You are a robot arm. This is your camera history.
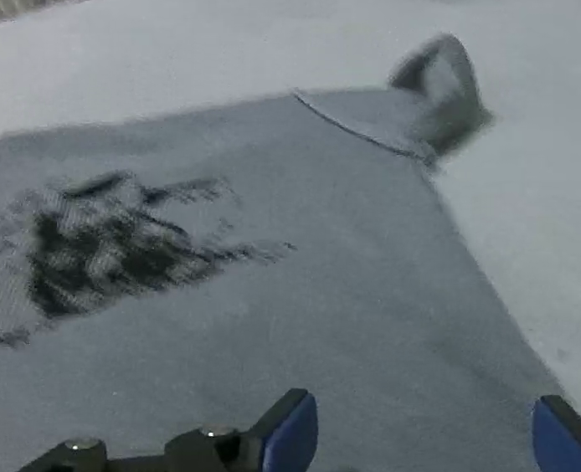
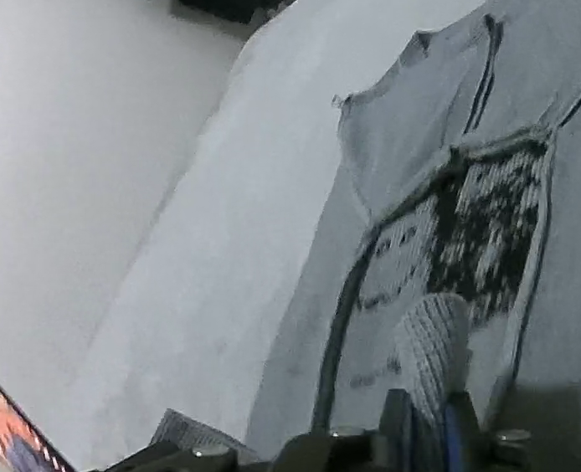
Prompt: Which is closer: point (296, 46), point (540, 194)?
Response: Point (540, 194)

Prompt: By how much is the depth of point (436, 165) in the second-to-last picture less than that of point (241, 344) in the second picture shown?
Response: 16.5cm

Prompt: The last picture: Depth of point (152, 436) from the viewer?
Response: Approx. 56.2cm

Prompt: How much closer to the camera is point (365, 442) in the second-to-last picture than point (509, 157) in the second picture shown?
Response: 11.6cm

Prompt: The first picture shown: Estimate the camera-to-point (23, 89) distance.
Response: Approx. 66.6cm

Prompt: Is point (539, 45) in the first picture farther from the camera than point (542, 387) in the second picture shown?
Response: Yes

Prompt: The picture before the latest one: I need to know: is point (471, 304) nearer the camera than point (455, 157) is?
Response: Yes

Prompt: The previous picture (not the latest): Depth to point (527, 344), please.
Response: Approx. 19.5cm

